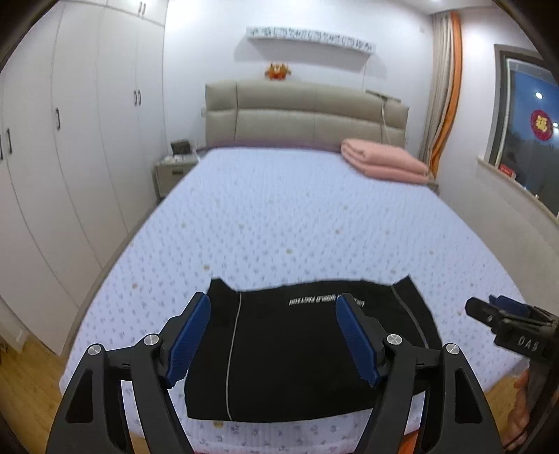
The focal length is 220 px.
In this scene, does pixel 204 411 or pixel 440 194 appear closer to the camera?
pixel 204 411

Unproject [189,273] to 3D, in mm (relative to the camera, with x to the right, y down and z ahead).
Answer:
(-260, 101, 594)

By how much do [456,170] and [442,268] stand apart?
1720mm

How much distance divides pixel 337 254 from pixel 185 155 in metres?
1.933

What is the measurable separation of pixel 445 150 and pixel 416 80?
0.859m

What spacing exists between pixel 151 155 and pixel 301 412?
2164 mm

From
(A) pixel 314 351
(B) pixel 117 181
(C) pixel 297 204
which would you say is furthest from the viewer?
(B) pixel 117 181

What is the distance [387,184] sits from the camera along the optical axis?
133.0 cm

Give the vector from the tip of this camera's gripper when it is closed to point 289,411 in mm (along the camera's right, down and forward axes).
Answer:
(22, 282, 171)

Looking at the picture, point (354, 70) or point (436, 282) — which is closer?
point (436, 282)

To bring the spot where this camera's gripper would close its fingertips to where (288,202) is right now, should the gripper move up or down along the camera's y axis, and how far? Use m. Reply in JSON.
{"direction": "up", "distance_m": 0.208}

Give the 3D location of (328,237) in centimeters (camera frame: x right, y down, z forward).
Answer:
(18.8, -0.6, 77.5)

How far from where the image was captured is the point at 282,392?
1.112 feet

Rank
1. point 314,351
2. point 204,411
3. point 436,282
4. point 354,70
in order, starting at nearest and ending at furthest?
point 204,411 → point 314,351 → point 436,282 → point 354,70

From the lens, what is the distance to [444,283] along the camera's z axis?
1.903 ft

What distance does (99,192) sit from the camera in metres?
1.080

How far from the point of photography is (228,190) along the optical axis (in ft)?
3.559

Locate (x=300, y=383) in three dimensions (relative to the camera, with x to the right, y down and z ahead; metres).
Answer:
(0.045, 0.283, 0.353)

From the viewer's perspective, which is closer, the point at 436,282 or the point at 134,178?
the point at 436,282

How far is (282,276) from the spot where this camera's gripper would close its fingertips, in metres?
0.483

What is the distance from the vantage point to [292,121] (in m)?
1.736

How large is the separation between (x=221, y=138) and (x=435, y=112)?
7.576ft

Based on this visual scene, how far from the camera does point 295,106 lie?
1.689 metres

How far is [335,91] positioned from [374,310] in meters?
1.913

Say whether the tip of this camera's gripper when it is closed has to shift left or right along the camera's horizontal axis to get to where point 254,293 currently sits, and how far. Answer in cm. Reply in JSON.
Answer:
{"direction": "left", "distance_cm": 5.7}

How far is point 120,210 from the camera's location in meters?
1.338

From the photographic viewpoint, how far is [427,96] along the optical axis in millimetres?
1605
